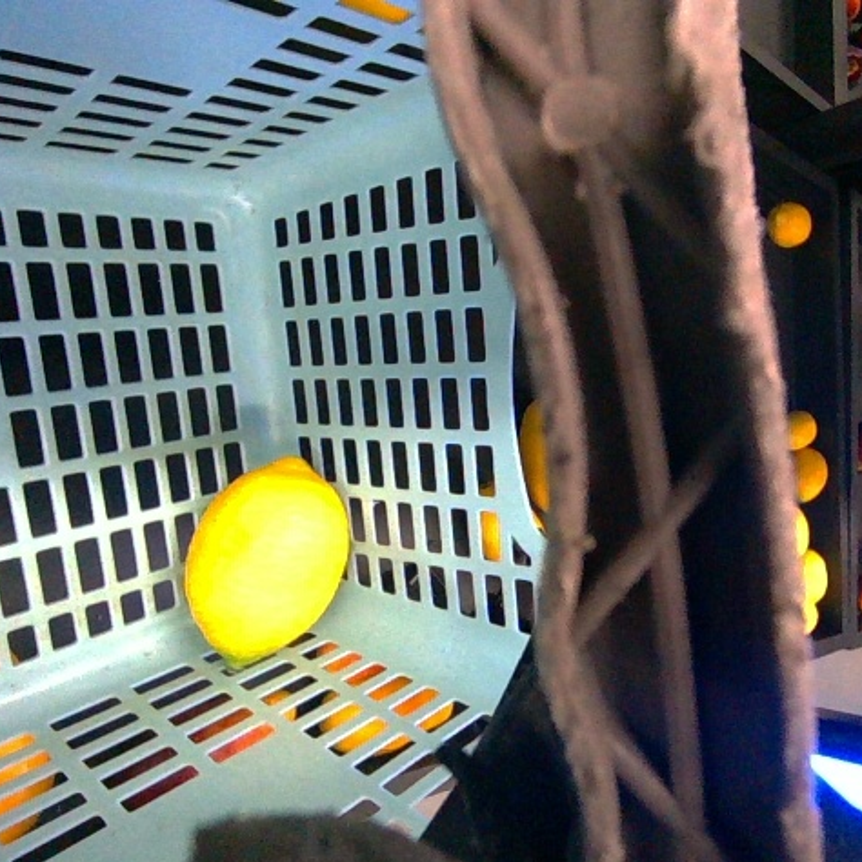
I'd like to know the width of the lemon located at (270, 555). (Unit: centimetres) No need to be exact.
Probably around 8 cm.

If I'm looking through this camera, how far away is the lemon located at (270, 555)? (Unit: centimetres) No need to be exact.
It's about 30 cm away.

